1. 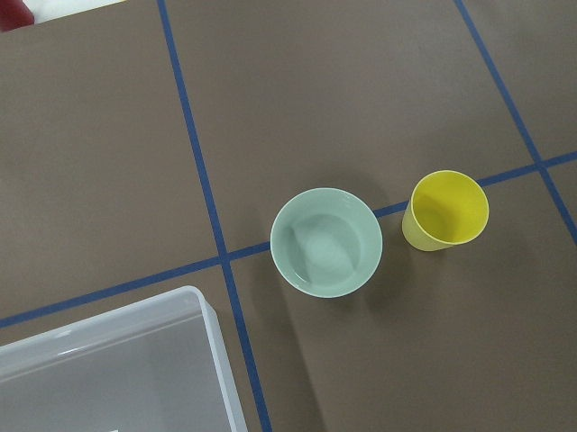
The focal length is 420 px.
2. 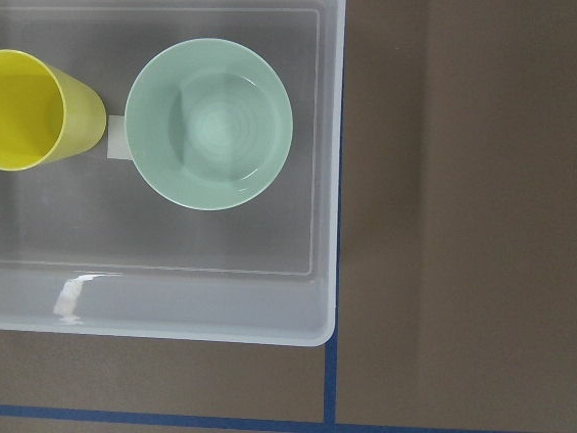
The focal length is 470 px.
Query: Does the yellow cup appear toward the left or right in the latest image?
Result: left
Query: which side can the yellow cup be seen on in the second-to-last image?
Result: right
